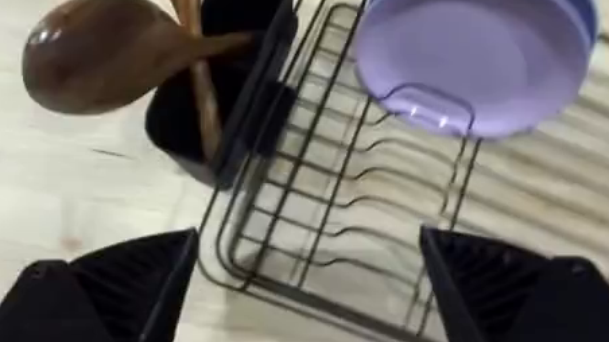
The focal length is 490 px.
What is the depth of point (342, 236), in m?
0.445
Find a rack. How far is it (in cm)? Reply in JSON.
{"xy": [598, 187], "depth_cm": 47.6}
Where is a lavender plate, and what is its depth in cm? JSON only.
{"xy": [473, 46], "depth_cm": 40.1}
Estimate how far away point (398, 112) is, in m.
0.459
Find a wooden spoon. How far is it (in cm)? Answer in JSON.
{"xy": [107, 46], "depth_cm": 22.9}
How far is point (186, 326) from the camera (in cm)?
42.0
